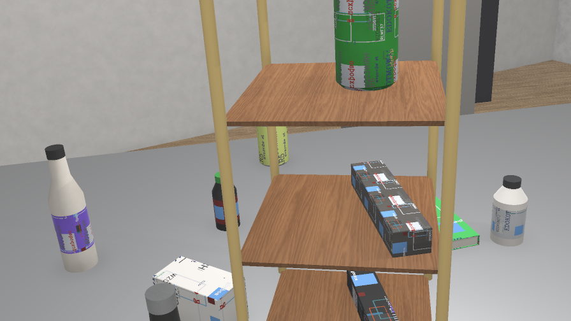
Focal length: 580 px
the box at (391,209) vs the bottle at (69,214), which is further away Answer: bottle
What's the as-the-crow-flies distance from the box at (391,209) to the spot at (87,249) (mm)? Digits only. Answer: 588
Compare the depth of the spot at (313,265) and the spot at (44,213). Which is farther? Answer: spot at (44,213)
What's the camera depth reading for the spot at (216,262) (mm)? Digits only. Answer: 1051
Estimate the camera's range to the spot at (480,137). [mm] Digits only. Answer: 1514
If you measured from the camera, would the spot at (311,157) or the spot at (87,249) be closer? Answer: spot at (87,249)
